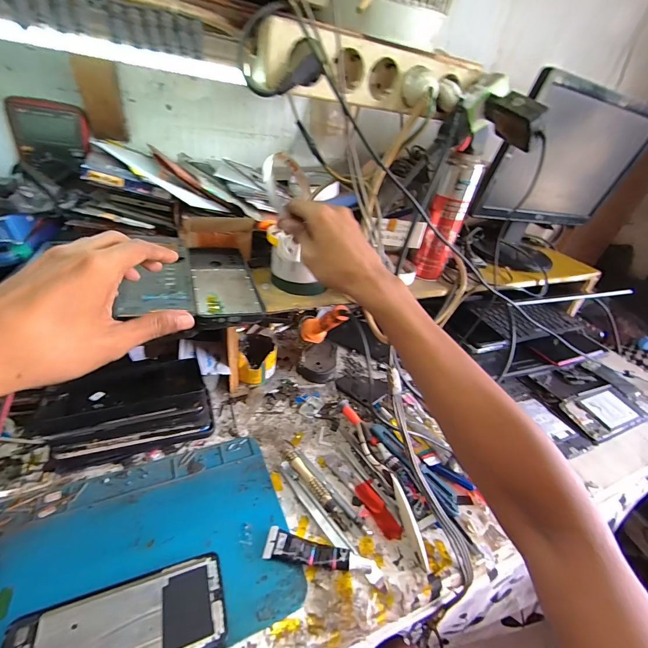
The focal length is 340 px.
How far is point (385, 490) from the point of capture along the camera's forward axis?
415mm

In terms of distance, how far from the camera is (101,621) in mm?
279

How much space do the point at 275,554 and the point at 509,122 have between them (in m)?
0.52

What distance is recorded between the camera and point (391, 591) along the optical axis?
32.5 centimetres

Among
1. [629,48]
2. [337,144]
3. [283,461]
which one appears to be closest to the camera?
[283,461]

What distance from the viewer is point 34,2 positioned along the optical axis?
25.2 cm

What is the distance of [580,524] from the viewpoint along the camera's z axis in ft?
0.73

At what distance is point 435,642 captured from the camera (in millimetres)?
817

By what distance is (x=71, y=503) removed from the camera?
1.174 ft

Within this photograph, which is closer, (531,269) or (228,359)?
(228,359)

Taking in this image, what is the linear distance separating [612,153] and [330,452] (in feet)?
3.02

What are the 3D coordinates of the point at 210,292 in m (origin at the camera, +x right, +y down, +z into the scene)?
(-0.134, -0.038, 0.402)

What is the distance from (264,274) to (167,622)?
41.0cm

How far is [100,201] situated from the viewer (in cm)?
41.9

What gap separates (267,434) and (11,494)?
276 mm

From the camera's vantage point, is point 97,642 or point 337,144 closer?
point 97,642

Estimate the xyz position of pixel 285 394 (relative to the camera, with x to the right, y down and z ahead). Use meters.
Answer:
(-0.059, 0.109, 0.525)

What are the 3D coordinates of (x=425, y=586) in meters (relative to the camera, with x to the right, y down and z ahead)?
(0.101, 0.262, 0.338)

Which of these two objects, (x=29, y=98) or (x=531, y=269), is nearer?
(x=29, y=98)

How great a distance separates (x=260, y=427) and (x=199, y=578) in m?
0.18

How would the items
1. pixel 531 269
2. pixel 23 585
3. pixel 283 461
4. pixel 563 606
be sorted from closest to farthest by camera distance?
pixel 563 606, pixel 23 585, pixel 283 461, pixel 531 269

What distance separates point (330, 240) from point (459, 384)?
0.17 metres

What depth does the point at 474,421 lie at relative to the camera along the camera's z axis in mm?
266
